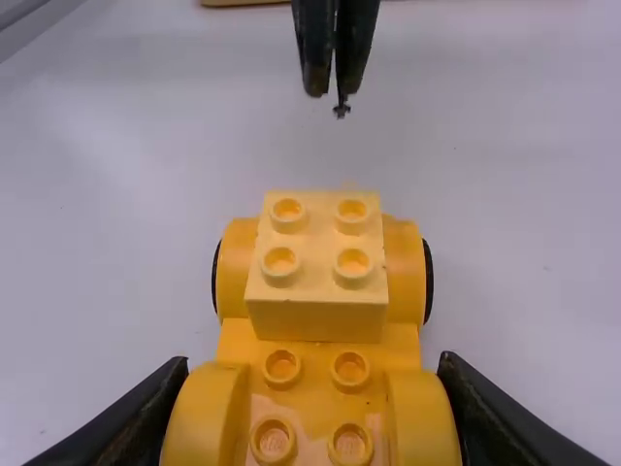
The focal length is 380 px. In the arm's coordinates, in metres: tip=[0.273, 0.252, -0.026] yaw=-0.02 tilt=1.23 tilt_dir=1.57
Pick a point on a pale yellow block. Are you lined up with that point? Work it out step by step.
Pale yellow block: at (315, 315)
Spot straight below the gripper: (314, 377)
Offset right in the picture: about 0.001 m
Offset up in the picture: about 0.006 m
Picture right, in the arm's axes = (cos(yaw), sin(yaw)) = (cos(-0.02), sin(-0.02)) = (1.000, -0.020)
Picture up, in the arm's axes = (-sin(yaw), cos(yaw)) = (0.020, 1.000)
Move = offset right * picture right + offset up * picture up = 0.001 * (1.000, -0.020) + 0.006 * (0.020, 1.000) = (0.001, 0.006) m
Target = tip + move = (0.273, 0.252) + (0.001, 0.006) = (0.274, 0.258) m
Distance to move = sqrt(0.001^2 + 0.006^2) = 0.006 m
Lined up (within 0.02 m)? 0.006 < 0.02, so yes
